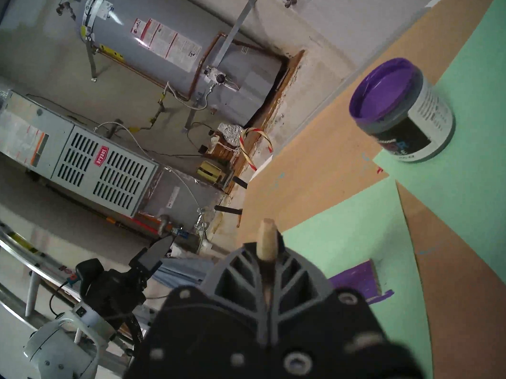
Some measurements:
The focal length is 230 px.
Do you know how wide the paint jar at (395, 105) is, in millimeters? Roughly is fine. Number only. 62
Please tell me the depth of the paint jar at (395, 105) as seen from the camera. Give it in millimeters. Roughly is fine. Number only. 176
